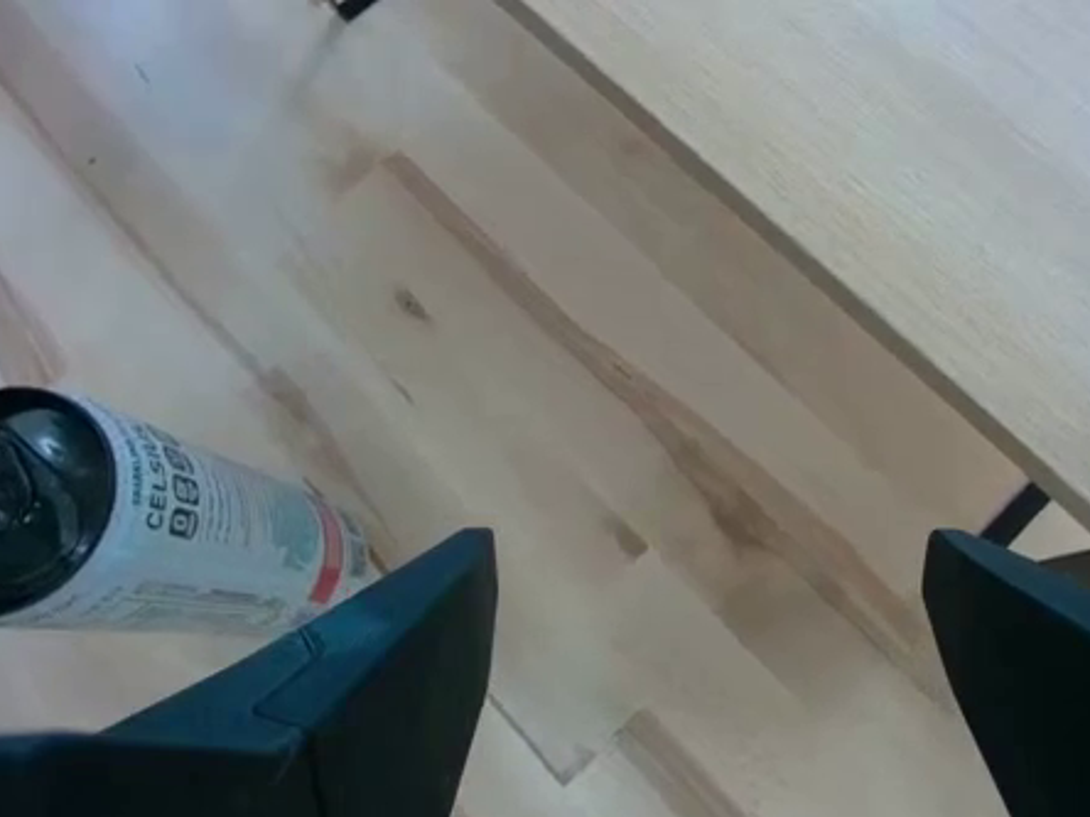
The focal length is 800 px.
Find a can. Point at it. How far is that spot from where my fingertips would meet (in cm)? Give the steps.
Where the fingertips would meet: pixel (733, 575), depth ≈ 10.9 cm
Can: pixel (62, 523), depth ≈ 18.1 cm
Ahead = object depth − fingertip depth = 18.1 − 10.9 = 7.2 cm
Right of the fingertips ≈ -14.6 cm
Down from the fingertips ≈ 0.1 cm
Distance = √(ahead² + right² + down²) = √(7.2² + (-14.6)² + 0.1²) = 16.3 cm
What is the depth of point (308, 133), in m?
0.388
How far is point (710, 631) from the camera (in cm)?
32.0
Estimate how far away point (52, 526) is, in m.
0.181
